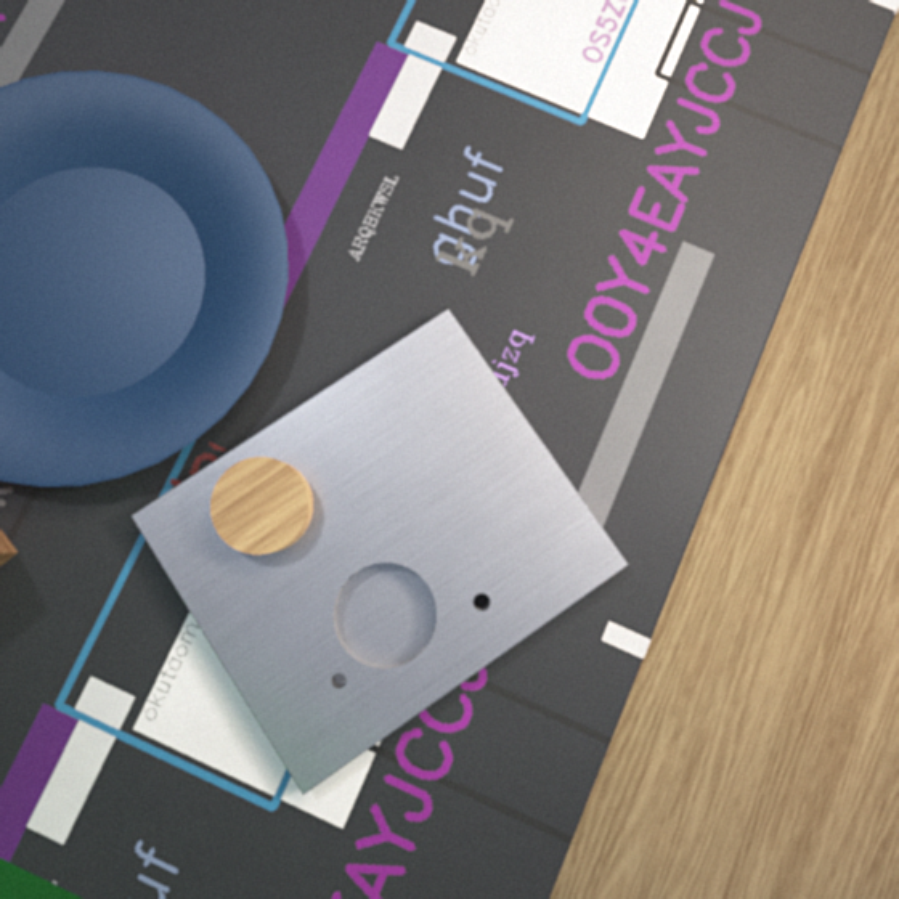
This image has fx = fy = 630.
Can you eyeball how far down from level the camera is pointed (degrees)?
roughly 83 degrees
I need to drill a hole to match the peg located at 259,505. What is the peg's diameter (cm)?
roughly 5 cm
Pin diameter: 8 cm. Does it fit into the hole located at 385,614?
no
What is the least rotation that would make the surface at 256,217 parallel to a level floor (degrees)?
roughly 13 degrees
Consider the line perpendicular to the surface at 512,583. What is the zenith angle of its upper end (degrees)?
roughly 0 degrees
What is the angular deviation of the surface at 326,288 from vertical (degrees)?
roughly 90 degrees
